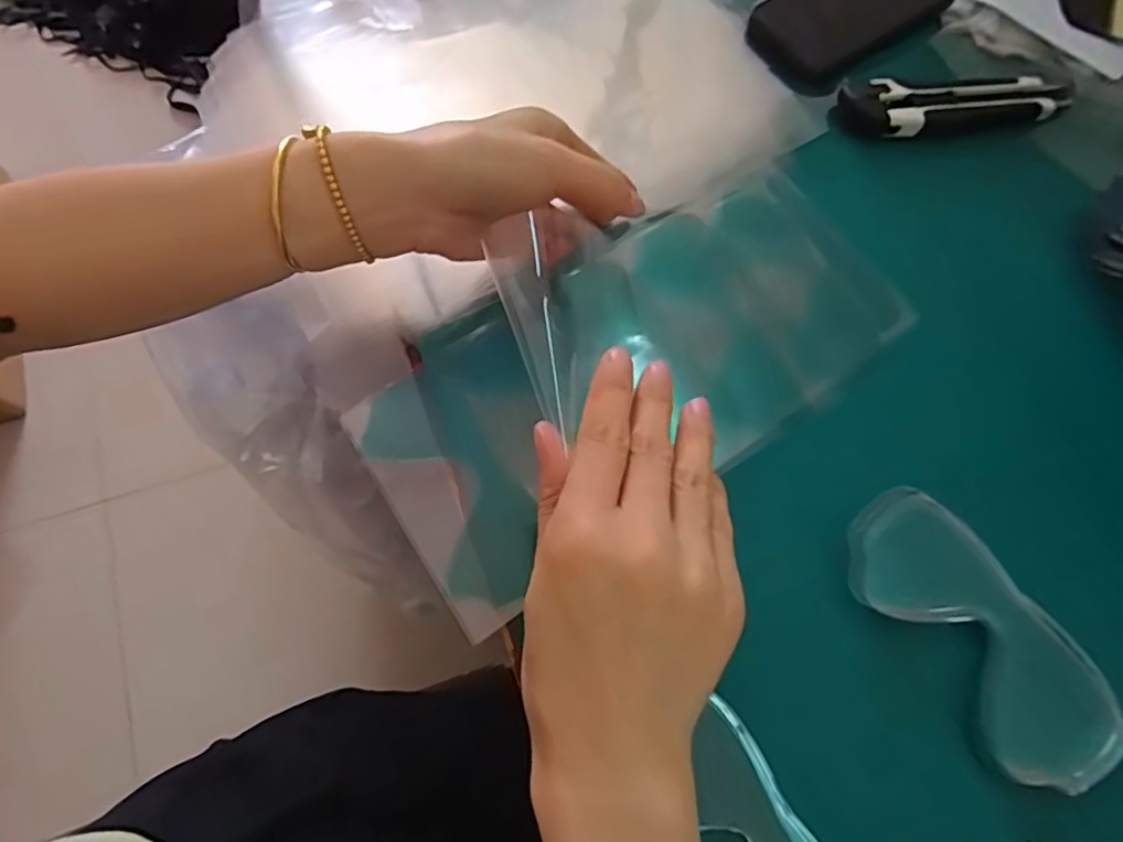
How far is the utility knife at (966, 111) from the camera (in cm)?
43.0
